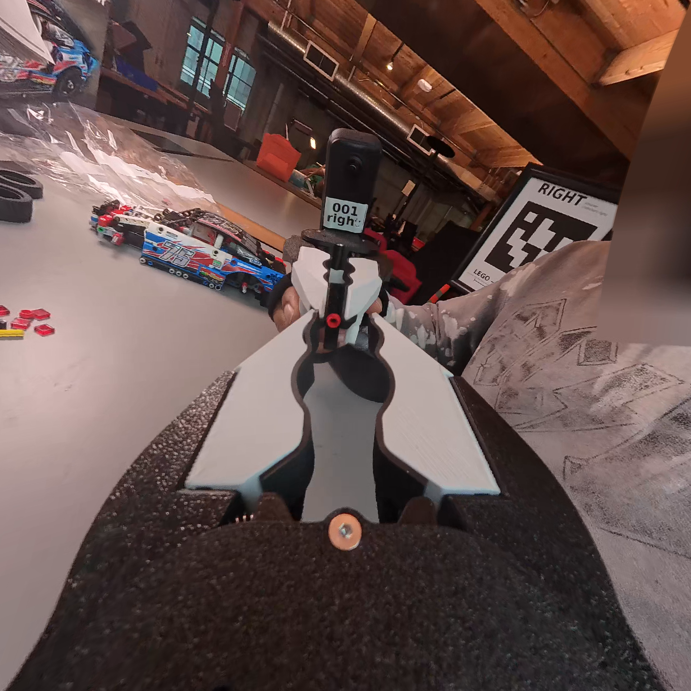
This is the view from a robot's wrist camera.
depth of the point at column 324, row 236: 10 in
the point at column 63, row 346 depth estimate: 8 in
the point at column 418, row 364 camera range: 4 in
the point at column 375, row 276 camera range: 8 in
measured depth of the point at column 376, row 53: 196 in
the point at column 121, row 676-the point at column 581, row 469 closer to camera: the point at column 121, row 676
